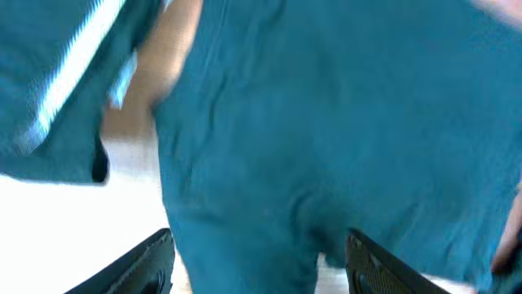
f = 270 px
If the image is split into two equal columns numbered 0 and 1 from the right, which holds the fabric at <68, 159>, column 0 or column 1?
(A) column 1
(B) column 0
A
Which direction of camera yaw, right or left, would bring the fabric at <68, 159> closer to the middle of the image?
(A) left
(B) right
A
